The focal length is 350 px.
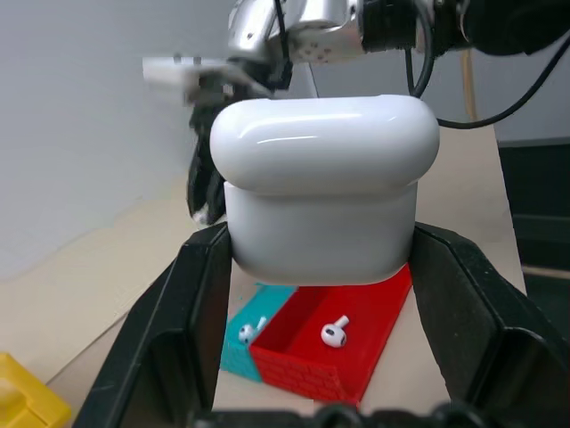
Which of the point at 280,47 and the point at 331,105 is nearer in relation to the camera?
the point at 331,105

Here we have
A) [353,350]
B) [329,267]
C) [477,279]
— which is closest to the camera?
[477,279]

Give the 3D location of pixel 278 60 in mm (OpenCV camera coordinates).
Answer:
(-5, -138, 310)

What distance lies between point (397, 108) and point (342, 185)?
2.0cm

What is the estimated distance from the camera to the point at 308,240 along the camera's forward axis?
88mm

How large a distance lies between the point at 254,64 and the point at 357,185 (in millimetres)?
254

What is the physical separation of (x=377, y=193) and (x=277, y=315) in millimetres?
196

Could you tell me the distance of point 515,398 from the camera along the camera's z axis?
6.1 cm

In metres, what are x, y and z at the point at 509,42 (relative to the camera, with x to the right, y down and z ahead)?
(0.161, -0.125, 0.248)

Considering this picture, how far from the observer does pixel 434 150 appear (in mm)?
76

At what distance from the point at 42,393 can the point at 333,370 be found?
0.631 ft

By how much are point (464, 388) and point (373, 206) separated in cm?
4.2

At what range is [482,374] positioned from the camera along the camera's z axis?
0.206 feet

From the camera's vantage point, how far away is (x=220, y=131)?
7.5 centimetres

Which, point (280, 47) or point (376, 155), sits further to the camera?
point (280, 47)

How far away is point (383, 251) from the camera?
0.090 meters

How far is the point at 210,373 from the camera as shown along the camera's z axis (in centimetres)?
7.0

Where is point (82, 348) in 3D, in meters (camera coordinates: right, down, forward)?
(-0.199, 0.131, 0.343)

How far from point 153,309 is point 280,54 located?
294 millimetres

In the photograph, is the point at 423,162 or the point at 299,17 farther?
the point at 299,17

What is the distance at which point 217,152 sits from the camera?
0.076 metres

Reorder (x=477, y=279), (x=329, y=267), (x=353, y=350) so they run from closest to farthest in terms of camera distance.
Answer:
(x=477, y=279) < (x=329, y=267) < (x=353, y=350)

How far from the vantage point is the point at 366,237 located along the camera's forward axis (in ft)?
0.286
